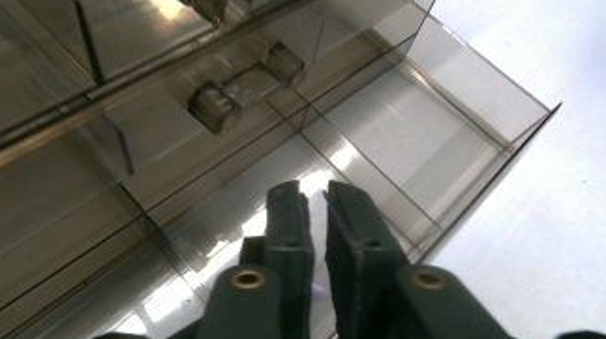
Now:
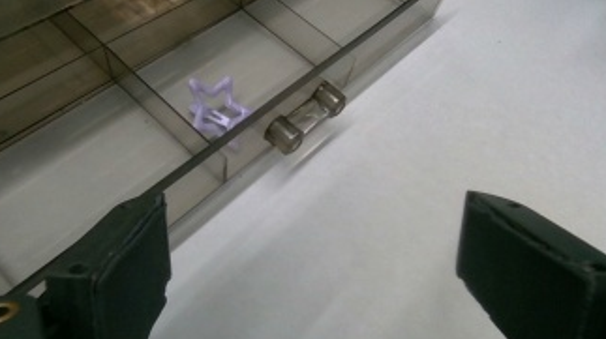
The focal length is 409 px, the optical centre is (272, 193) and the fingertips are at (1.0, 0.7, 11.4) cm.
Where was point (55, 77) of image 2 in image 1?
[83, 257]
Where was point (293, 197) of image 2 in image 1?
out of view
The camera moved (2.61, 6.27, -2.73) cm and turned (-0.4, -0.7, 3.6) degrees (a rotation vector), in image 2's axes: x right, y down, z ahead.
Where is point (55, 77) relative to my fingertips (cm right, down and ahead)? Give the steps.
Same point in image 1: (83, 257)
Lens distortion: small
Without the rotation = (83, 257) rotated by (0.4, 0.7, -3.6) degrees = (94, 265)
Shift in y = 265 - 77 = 188 px
Pixels from centre = 265 - 193 = 72 px
Depth = (focal length * move down - pixels from centre * move ahead) / shift = (409 * 6.27 - 72 * (-2.73)) / 188 = (2564.43 - (-196.56)) / 188 = 2760.99 / 188 = 14.7 cm
Right of the camera = (x - centre x) * depth / focal length = (55 - 272) * 14.7 / 409 = -7.8 cm
Down from the camera = (y - centre y) * depth / focal length = (77 - 193) * 14.7 / 409 = -4.2 cm
Offset = (right, down, depth) - fingertips = (-7.8, -4.2, 14.7) - (1.0, 0.7, 11.4) = (-8.8, -4.9, 3.3) cm
Between the fingers? no
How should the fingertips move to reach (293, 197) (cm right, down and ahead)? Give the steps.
Same point in image 1: out of view, so can't triangulate
Depth by eye ~ 15.1 cm
Right of the camera = (x - centre x) * depth / focal length = (293 - 272) * 15.1 / 409 = 0.8 cm
Down from the camera = (y - centre y) * depth / focal length = (197 - 193) * 15.1 / 409 = 0.1 cm
Offset = (right, down, depth) - fingertips = (0.8, 0.1, 15.1) - (1.0, 0.7, 11.4) = (-0.2, -0.6, 3.7) cm
Between the fingers? no
